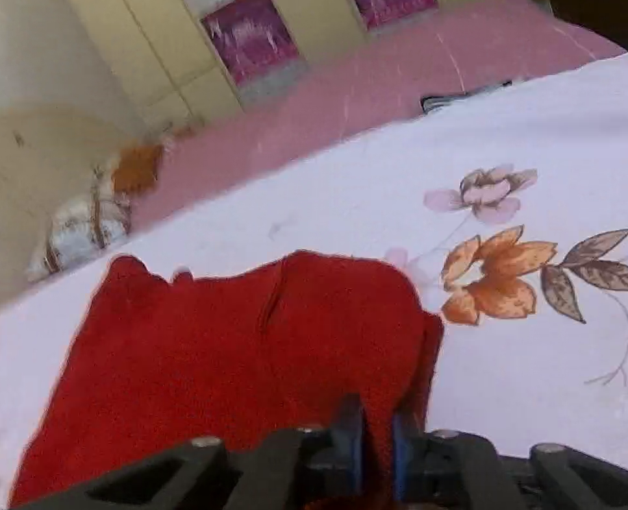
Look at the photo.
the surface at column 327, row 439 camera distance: 0.10 metres
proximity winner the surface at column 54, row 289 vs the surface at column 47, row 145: The surface at column 54, row 289
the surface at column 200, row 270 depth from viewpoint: 0.34 metres
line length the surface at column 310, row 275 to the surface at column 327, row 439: 0.11 metres
